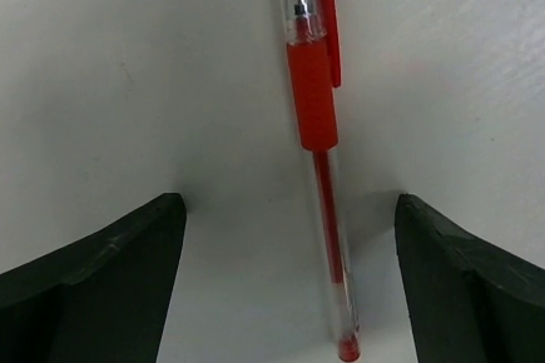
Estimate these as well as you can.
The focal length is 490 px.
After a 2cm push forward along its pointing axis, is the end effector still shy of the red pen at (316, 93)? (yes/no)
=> No
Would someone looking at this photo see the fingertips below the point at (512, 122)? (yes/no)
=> Yes
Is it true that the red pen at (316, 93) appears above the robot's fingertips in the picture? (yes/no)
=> Yes
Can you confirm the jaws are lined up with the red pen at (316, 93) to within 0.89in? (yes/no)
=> No
